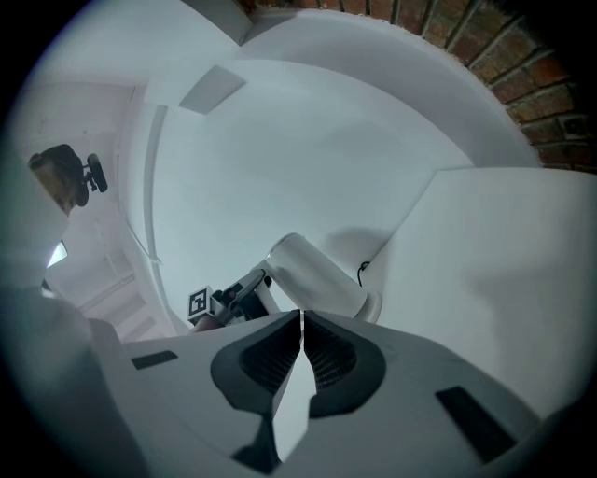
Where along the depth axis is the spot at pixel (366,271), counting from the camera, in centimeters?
40.3
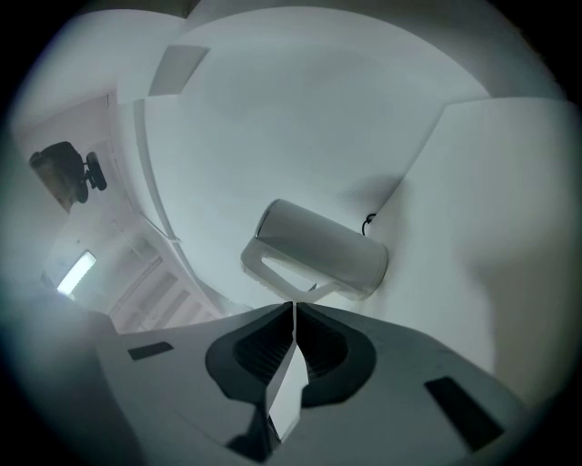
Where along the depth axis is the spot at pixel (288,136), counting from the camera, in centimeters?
31.6
